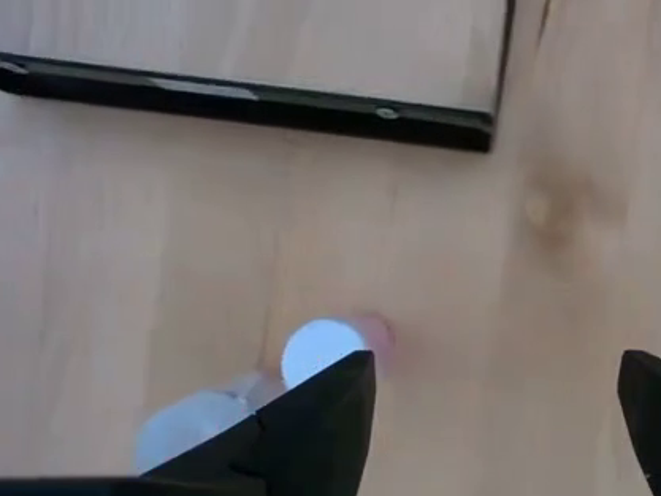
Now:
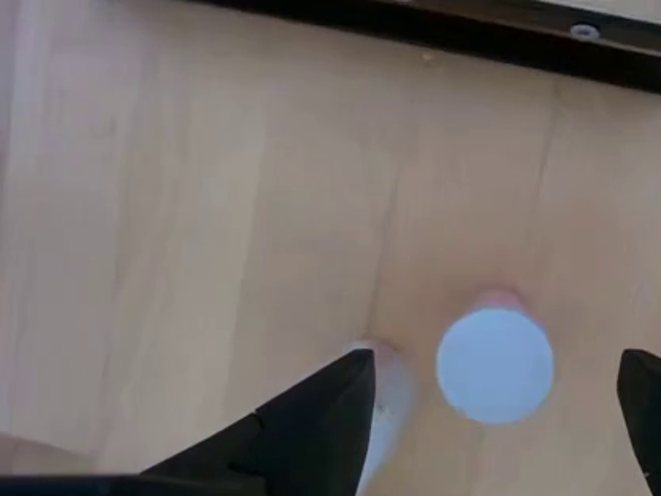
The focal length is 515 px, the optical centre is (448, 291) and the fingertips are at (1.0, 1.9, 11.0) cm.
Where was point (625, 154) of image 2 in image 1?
[456, 198]
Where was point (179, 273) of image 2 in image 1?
[97, 323]
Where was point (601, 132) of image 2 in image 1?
[435, 183]
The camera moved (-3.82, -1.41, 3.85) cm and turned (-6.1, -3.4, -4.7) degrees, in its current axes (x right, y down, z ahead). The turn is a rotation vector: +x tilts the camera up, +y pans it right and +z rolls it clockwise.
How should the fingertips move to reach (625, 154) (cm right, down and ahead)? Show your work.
Same point in image 1: (456, 198)
Lens distortion: small
With the camera's turn undone = (456, 198) rotated by (6.1, 3.4, 4.7) degrees = (497, 142)
Parallax in x = 497 - 625 = -128 px
Pixels from centre = 497 - 448 = 49 px
Depth = (focal length · move right - pixels from centre · move ahead) / parallax = (515 · (-3.82) - 49 · 3.85) / (-128) = (-1967.3 - 188.65) / (-128) = -2155.95 / (-128) = 16.8 cm
Right of the camera = (x - centre x) · depth / focal length = (625 - 448) · 16.8 / 515 = 5.8 cm
Down from the camera = (y - centre y) · depth / focal length = (154 - 291) · 16.8 / 515 = -4.5 cm
From the fingertips = (right, down, depth) - fingertips = (5.8, -4.5, 16.8) - (1.0, 1.9, 11.0) = (4.8, -6.4, 5.8) cm
If I closed now, would that point be between the fingertips? no
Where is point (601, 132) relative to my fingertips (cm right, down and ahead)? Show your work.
Same point in image 1: (435, 183)
Lens distortion: small
With the camera's turn undone = (435, 183) rotated by (6.1, 3.4, 4.7) degrees = (477, 125)
Parallax in x = 477 - 601 = -124 px
Pixels from centre = 477 - 448 = 29 px
Depth = (focal length · move right - pixels from centre · move ahead) / parallax = (515 · (-3.82) - 29 · 3.85) / (-124) = (-1967.3 - 111.65) / (-124) = -2078.95 / (-124) = 16.8 cm
Right of the camera = (x - centre x) · depth / focal length = (601 - 448) · 16.8 / 515 = 5.0 cm
Down from the camera = (y - centre y) · depth / focal length = (132 - 291) · 16.8 / 515 = -5.2 cm
From the fingertips = (right, down, depth) - fingertips = (5.0, -5.2, 16.8) - (1.0, 1.9, 11.0) = (4.0, -7.1, 5.8) cm
If I closed now, would that point be between the fingertips? no
